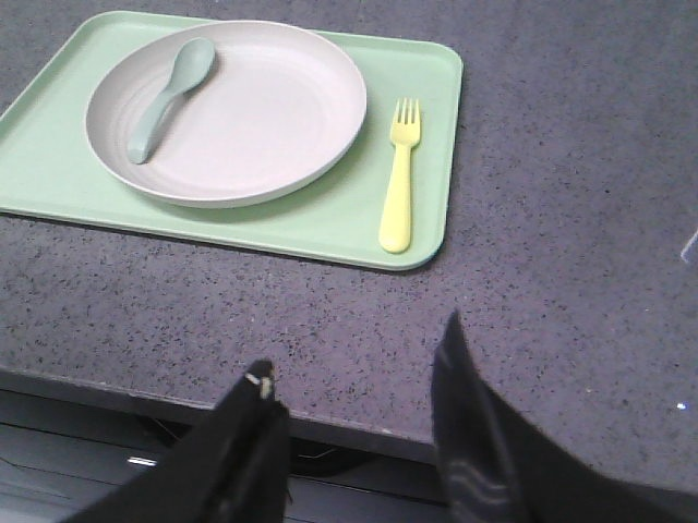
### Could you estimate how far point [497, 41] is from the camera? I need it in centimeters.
52.4

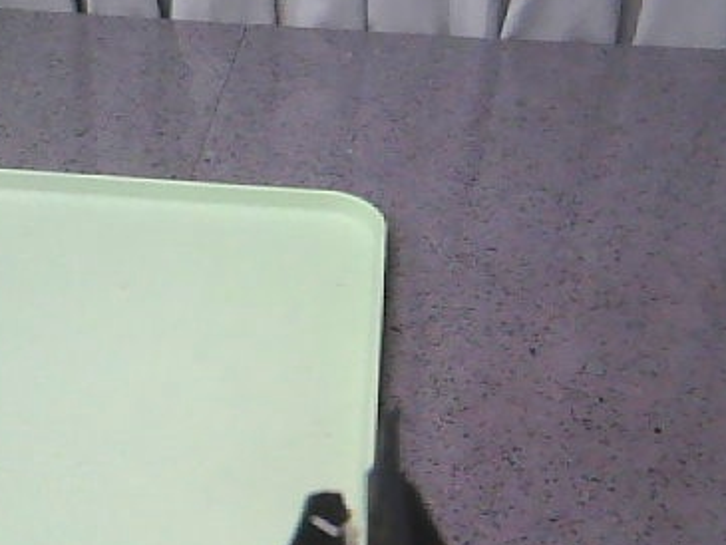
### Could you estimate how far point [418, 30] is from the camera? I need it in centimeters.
72.4

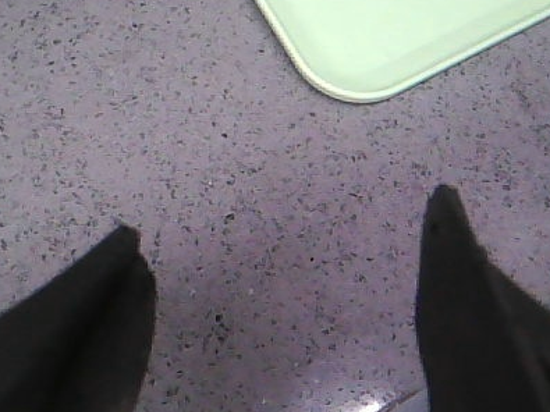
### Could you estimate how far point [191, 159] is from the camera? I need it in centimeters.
30.1

